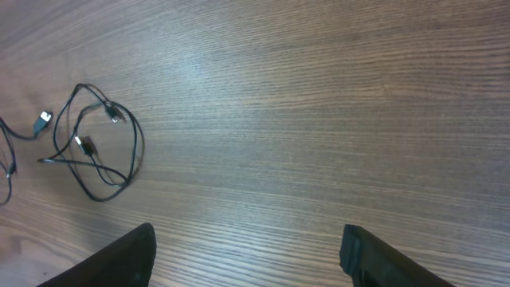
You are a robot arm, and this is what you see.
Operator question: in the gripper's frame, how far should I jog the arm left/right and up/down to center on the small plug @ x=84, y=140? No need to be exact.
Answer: Go 25 cm left and 8 cm down.
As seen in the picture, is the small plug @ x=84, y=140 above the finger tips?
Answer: Yes.
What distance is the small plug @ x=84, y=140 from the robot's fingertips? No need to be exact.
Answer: I estimate 38 cm.
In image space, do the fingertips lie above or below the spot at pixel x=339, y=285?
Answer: The fingertips appear above the spot at pixel x=339, y=285 in the image.
